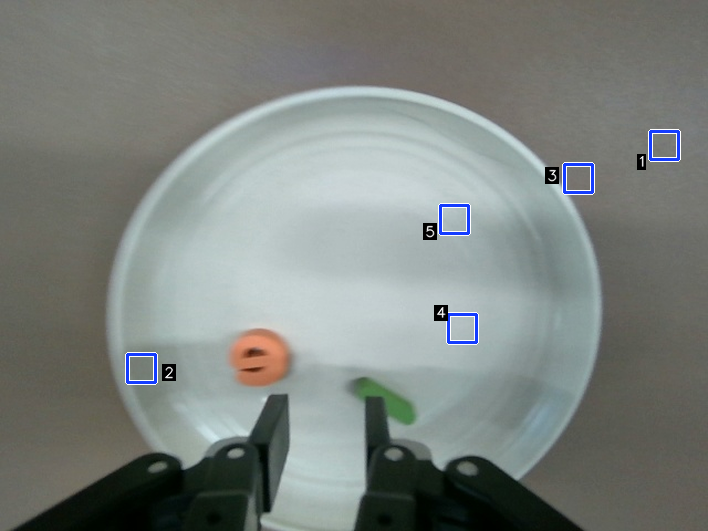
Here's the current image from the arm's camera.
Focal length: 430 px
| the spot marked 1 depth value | 0.182 meters |
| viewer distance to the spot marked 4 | 0.195 meters |
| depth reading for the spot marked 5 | 0.181 meters |
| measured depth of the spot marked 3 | 0.184 meters |
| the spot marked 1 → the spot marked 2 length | 0.241 meters |
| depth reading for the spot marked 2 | 0.177 meters |
